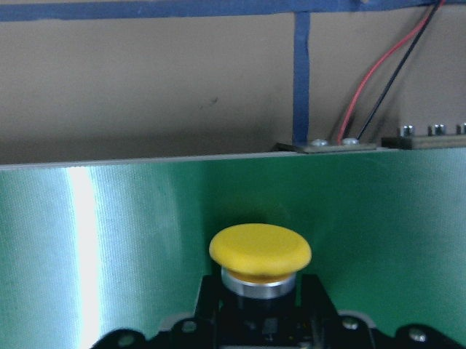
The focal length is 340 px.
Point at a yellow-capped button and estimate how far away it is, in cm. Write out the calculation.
Pixel: (258, 252)
Edge pixels: (210, 253), (311, 253)
Size in pixels = 311 - 210 = 101 px
Actual size ~ 4.2 cm
Depth = focal length * actual size / size in pixels = 340 * 4.2 / 101 = 14.1 cm
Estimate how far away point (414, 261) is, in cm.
16.1
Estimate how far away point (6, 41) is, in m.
0.213
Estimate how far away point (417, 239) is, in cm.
15.9
